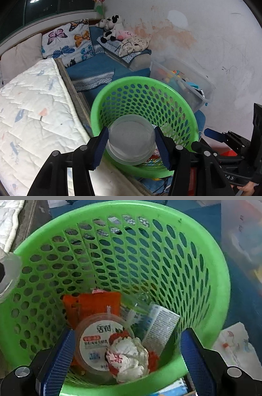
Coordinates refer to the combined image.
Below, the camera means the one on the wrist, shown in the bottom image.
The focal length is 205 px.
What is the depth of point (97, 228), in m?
0.316
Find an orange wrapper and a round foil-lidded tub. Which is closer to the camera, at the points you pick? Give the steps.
Orange wrapper: pixel (93, 304), depth ≈ 30.0 cm
Round foil-lidded tub: pixel (98, 340), depth ≈ 26.8 cm
Compare the depths: 26.8 < 30.0
Answer: round foil-lidded tub
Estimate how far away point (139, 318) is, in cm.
33.8
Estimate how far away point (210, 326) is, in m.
0.160
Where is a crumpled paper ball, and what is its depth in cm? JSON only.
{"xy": [128, 359], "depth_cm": 23.8}
